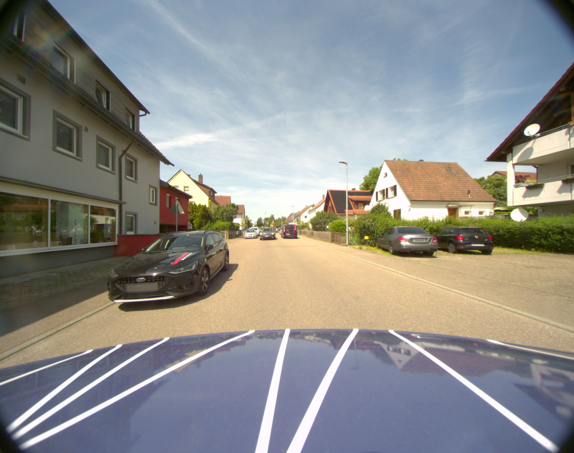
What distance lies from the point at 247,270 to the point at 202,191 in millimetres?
28153

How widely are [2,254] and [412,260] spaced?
14.4 metres

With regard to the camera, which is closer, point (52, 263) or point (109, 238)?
point (52, 263)

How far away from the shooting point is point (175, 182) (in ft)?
104

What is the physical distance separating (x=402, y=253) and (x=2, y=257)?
1375 centimetres

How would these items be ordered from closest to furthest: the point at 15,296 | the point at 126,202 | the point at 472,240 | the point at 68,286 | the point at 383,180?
the point at 15,296, the point at 68,286, the point at 472,240, the point at 126,202, the point at 383,180

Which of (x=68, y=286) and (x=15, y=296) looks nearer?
(x=15, y=296)

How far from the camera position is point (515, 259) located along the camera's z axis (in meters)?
9.41

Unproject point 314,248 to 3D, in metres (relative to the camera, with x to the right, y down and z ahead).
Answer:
(2.00, 1.51, 15.34)

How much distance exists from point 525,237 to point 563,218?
328cm

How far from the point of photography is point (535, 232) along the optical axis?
434 inches

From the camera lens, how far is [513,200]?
12977 millimetres

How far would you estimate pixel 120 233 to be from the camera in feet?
34.7

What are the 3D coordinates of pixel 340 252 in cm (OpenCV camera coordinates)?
(330, 148, 1281)

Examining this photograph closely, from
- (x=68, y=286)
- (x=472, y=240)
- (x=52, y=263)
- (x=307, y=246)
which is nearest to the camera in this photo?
(x=68, y=286)

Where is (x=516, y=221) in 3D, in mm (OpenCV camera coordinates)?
(14509, -485, 12816)

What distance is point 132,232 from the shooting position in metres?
11.9

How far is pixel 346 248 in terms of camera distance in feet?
47.7

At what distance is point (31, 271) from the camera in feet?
21.5

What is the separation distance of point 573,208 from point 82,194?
84.2 feet

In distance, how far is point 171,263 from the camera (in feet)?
14.7

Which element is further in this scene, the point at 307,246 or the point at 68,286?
the point at 307,246

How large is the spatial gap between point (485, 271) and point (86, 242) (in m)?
15.5
